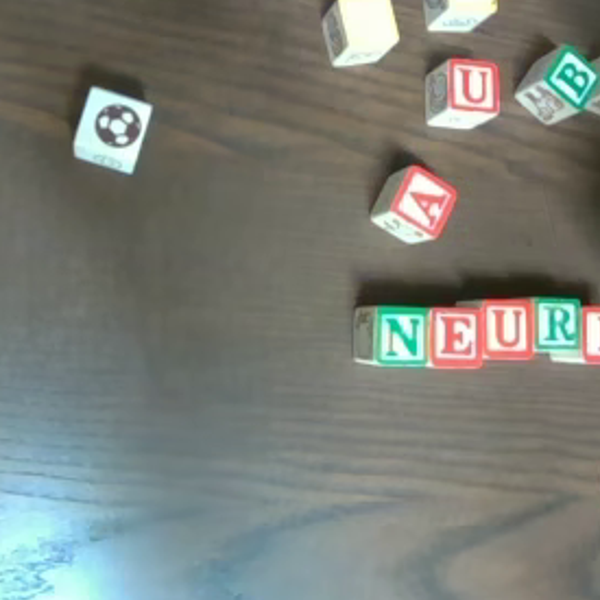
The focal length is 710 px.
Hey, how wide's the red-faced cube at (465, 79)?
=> Around 3.9 centimeters
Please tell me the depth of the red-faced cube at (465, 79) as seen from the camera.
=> Around 38.8 centimeters
